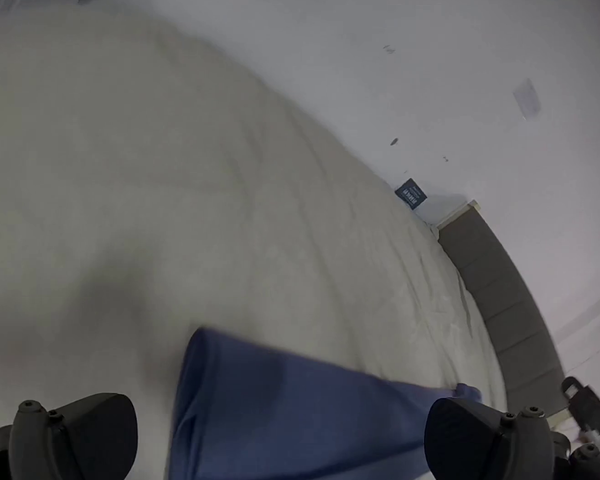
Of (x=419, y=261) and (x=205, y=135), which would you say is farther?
(x=419, y=261)

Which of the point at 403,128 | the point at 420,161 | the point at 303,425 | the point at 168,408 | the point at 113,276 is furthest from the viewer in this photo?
the point at 420,161

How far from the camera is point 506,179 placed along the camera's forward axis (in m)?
1.253

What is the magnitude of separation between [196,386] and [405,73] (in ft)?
4.177

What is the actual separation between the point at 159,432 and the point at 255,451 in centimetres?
7.0

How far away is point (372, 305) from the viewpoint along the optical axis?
1.256 ft

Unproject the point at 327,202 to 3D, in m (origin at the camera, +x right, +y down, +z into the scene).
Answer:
(0.051, -0.071, 0.486)

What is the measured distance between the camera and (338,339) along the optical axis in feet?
0.907

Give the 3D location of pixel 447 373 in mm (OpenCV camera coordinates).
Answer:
(334, 284, 467)

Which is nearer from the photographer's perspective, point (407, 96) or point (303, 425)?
point (303, 425)

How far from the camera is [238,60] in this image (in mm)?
899

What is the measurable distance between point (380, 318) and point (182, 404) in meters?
0.320

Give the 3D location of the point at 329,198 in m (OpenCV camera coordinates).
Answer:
(0.058, -0.083, 0.507)

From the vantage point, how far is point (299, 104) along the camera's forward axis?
3.438 feet

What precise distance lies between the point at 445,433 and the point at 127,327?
0.178m

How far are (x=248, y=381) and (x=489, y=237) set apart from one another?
1.370m

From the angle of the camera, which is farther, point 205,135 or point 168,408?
point 205,135

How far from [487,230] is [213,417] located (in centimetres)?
144.4

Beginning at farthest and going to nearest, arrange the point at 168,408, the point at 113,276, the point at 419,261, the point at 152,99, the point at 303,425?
the point at 419,261, the point at 152,99, the point at 303,425, the point at 113,276, the point at 168,408

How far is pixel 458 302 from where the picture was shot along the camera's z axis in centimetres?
88.5

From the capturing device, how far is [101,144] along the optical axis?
7.96 inches

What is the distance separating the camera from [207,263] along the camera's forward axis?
215 mm

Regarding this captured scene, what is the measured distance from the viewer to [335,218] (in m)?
0.467
